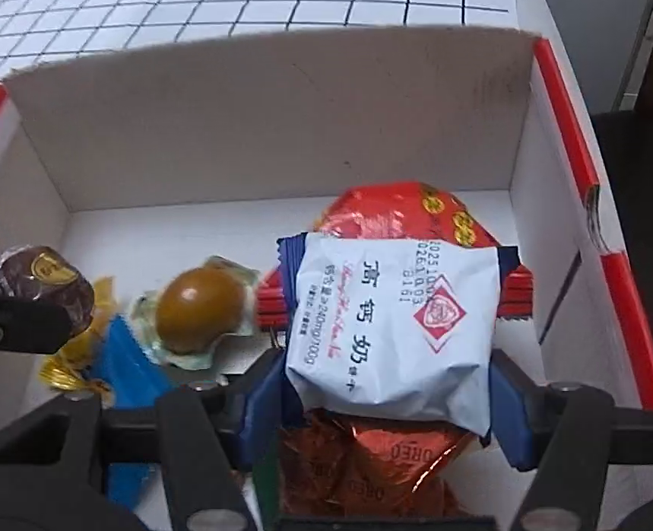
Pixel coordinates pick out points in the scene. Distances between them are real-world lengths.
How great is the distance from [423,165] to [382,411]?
0.194m

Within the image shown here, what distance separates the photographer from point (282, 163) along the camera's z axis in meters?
0.304

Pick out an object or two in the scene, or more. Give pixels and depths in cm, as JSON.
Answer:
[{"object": "white milk snack packet", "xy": [391, 328], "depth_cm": 13.9}]

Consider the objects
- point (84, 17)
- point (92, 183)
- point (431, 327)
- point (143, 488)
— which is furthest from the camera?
point (84, 17)

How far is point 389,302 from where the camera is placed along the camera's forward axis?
143 mm

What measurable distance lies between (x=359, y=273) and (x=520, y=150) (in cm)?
16.9

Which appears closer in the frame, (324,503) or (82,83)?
(324,503)

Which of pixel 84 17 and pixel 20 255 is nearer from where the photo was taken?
pixel 20 255

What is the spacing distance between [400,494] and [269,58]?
195mm

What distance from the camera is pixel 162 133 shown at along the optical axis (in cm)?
28.7

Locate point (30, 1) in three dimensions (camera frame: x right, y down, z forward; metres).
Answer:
(-0.344, -0.288, 0.527)

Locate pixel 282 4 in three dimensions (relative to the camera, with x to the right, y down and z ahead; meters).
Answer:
(-0.042, -0.224, 0.454)

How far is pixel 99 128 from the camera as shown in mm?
283

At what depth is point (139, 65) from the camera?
254 mm

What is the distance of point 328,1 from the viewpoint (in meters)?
0.451

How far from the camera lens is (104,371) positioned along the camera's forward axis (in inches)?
9.40

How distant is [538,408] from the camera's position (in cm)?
9.6

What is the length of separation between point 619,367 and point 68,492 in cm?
15.8
